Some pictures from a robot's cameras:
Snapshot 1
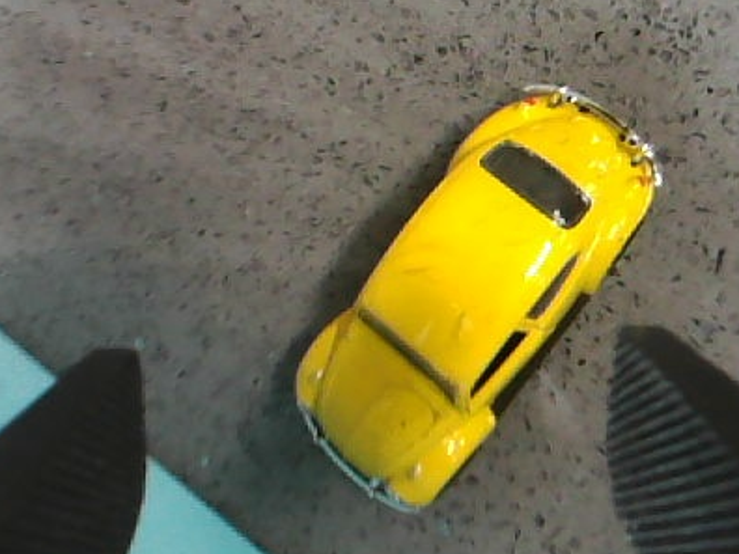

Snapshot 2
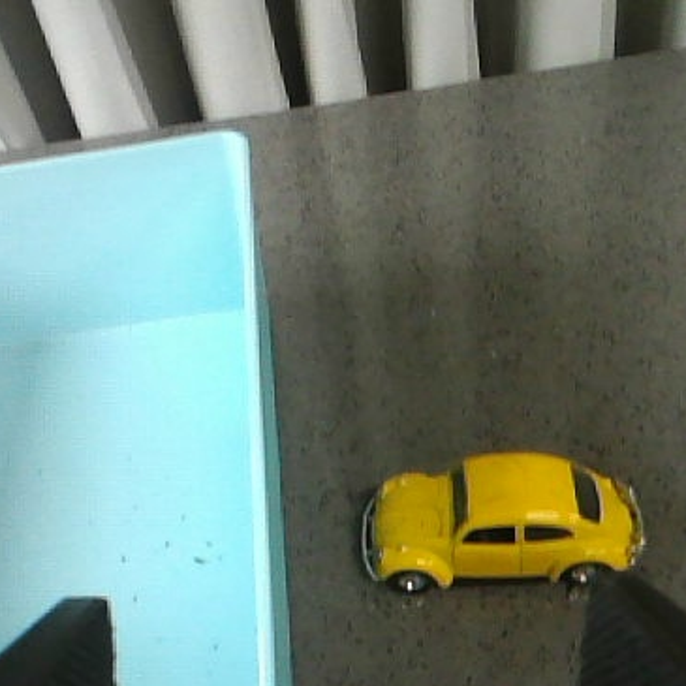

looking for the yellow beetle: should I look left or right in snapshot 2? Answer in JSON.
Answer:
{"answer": "right"}
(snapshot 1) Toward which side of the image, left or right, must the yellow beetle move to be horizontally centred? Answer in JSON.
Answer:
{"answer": "left"}
